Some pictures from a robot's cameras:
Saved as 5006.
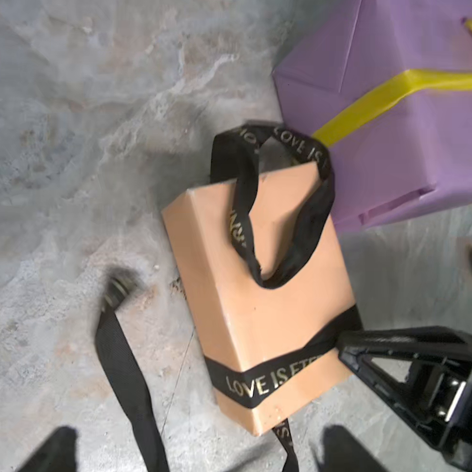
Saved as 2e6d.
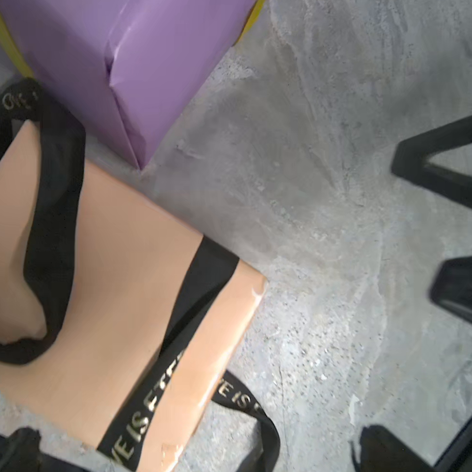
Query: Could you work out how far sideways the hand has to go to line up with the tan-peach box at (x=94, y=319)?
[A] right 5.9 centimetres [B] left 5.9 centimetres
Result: [B]
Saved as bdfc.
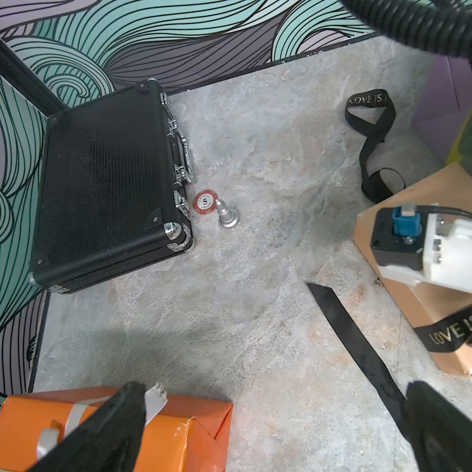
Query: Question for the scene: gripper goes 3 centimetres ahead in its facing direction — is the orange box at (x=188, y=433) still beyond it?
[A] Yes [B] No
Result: [A]
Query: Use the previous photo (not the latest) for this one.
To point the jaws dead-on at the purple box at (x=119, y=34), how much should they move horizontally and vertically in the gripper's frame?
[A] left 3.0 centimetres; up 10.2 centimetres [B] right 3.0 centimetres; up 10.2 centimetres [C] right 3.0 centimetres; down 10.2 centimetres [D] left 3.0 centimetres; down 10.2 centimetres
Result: [A]
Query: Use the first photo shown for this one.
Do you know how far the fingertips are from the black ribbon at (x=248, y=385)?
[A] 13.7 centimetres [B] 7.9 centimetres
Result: [A]
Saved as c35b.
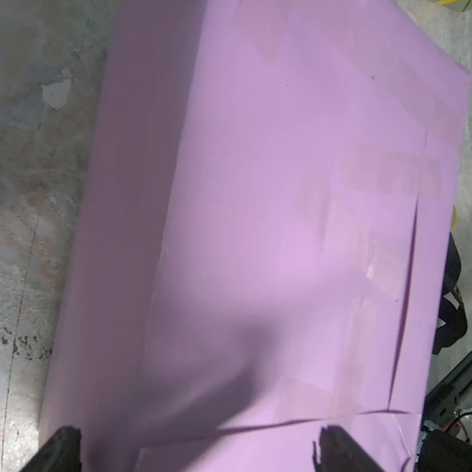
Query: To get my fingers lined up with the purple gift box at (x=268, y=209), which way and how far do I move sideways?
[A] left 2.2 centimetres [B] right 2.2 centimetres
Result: [B]
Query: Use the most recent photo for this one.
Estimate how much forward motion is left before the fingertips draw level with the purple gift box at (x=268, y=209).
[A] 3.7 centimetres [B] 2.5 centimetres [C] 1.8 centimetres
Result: [A]
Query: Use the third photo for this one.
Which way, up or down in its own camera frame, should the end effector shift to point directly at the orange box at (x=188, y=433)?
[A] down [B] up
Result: [A]
